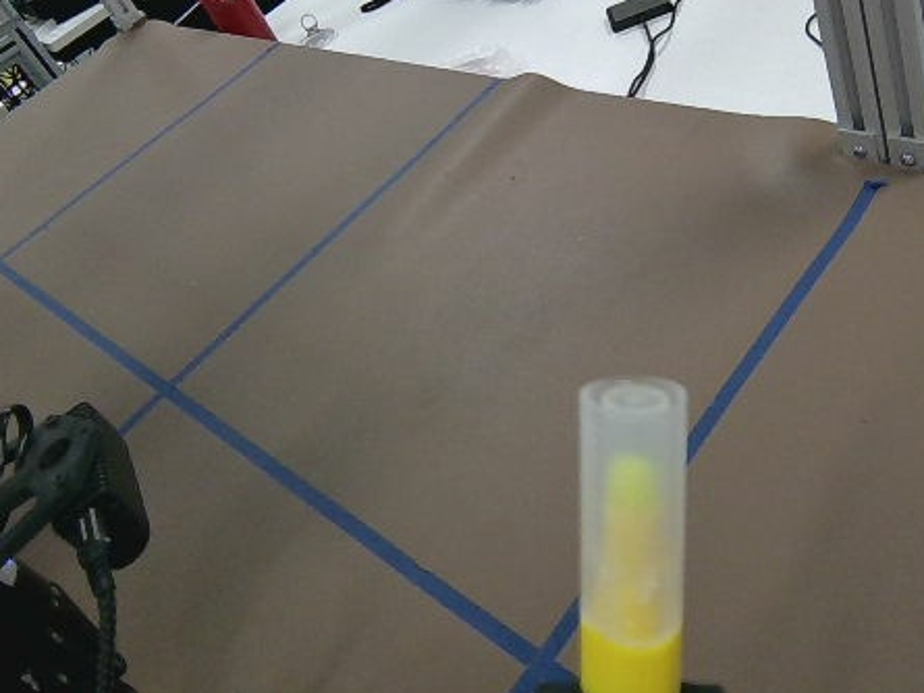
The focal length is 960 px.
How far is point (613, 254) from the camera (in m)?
0.66
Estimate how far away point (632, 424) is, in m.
0.14
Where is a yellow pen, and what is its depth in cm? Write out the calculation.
Location: (634, 420)
Edge pixels: (582, 549), (682, 549)
Apparent span = 682 - 582 = 100 px
Actual span ≈ 1.5 cm
Depth = focal length * actual span / apparent span = 960 * 1.5 / 100 = 14.4 cm
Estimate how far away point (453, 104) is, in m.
0.89
